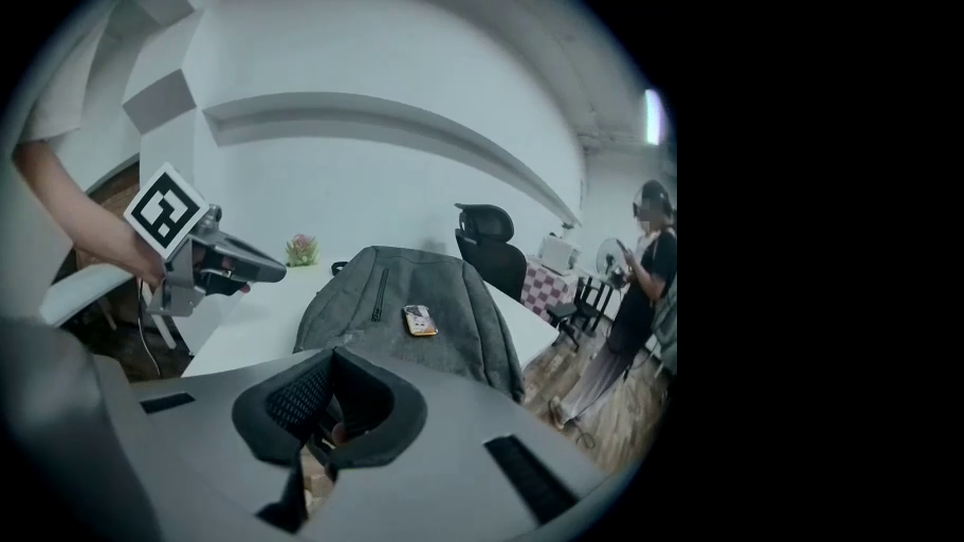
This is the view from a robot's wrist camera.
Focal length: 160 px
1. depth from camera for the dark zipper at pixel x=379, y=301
About 28.5 cm.
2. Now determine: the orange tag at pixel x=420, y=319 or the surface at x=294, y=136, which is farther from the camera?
The surface at x=294, y=136.
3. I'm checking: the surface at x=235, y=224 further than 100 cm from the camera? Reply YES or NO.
NO.
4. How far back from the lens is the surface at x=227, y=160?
About 61.7 cm.
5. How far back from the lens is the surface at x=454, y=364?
About 16.4 cm.
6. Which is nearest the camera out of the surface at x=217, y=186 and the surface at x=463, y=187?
The surface at x=217, y=186.
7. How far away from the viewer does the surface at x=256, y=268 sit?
About 17.9 cm.
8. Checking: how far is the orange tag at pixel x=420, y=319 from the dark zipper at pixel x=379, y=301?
About 7.9 cm.
